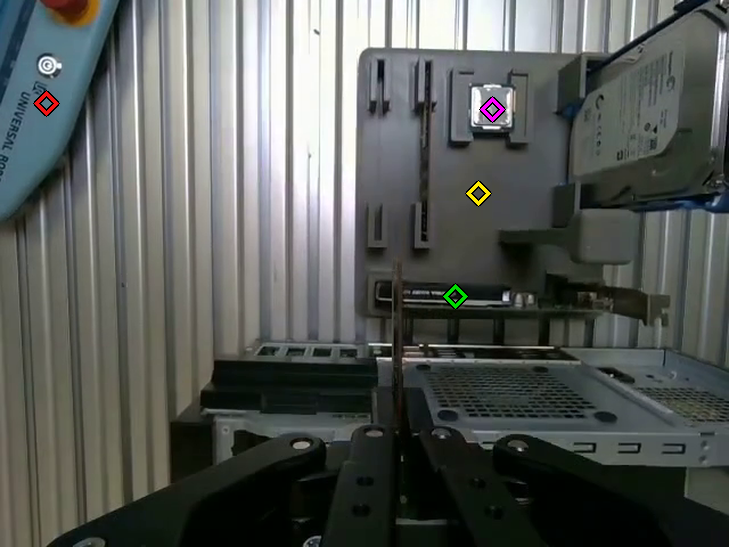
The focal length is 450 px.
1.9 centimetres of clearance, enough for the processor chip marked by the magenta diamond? Nope.
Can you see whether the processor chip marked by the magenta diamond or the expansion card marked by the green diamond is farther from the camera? The processor chip, I'd say.
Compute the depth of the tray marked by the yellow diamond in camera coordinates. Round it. About 36 centimetres from the camera.
